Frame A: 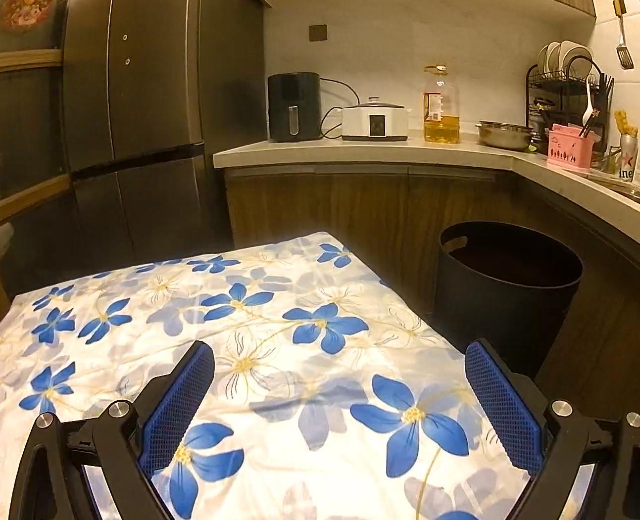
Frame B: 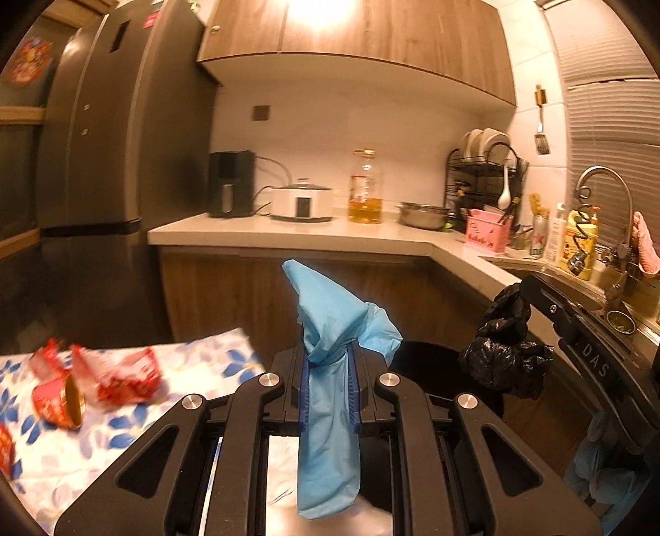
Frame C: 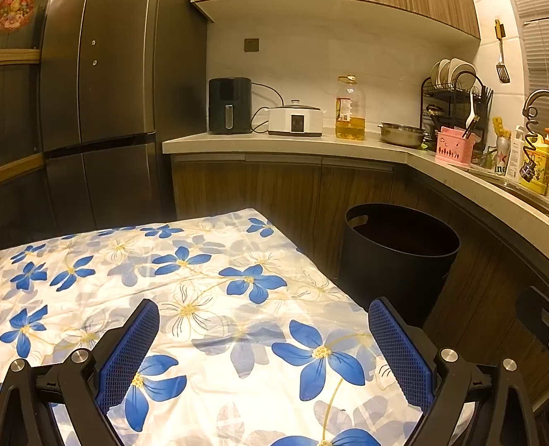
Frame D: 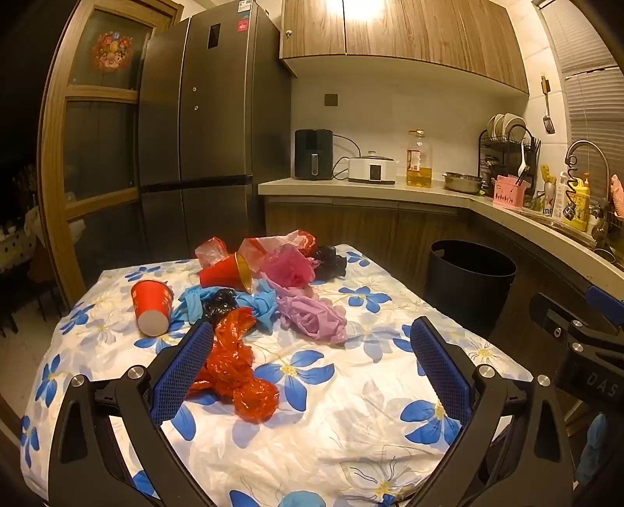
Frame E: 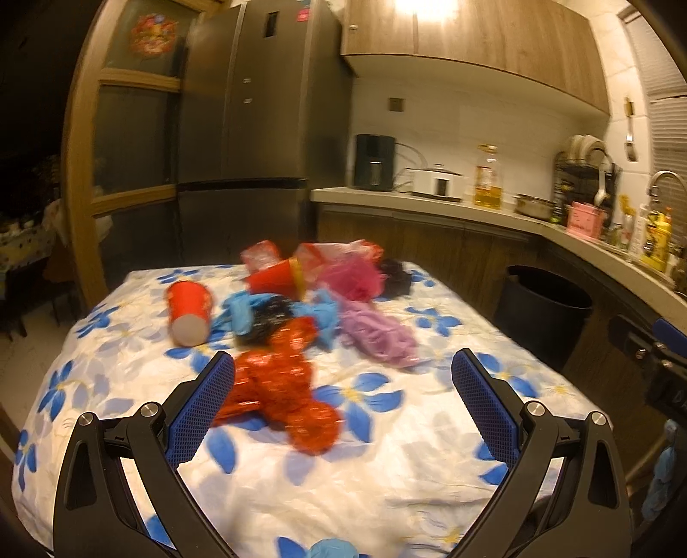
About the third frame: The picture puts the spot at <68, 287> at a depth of 30.3cm.
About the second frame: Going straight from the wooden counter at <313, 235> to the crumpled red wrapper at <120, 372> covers 63.3cm.
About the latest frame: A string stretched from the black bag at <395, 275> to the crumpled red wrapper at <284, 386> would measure 31.6cm.
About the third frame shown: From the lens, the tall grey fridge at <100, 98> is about 74.4cm away.
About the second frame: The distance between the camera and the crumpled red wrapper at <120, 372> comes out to 23.1cm.
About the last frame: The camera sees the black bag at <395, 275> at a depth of 46.8cm.
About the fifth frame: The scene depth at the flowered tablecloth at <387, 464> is 18.7cm.
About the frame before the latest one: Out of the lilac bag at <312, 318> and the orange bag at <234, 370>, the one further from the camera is the lilac bag.
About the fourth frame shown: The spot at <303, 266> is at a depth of 39.9cm.
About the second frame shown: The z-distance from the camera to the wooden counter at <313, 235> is 77.0cm.
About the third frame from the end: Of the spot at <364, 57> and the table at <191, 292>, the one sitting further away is the spot at <364, 57>.
